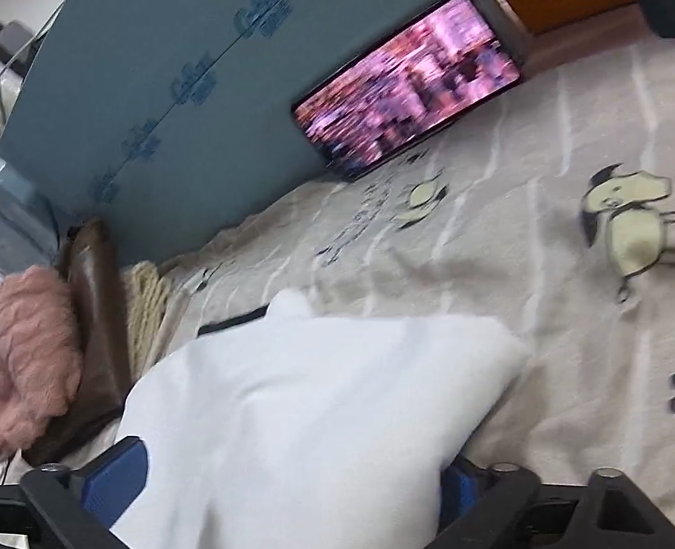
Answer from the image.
Query: For the log: distance between the surface at 294,208 and the surface at 653,466?
Result: 334mm.
Query: Seen from the camera, which is farther off, the surface at 653,466 or the surface at 508,86?
Result: The surface at 508,86.
Query: Quick sanity check: the surface at 294,208 more than 790mm out from the camera? Yes or no?
Result: No.
Query: How far away from the viewer does the surface at 276,208 sit?
Result: 405mm.
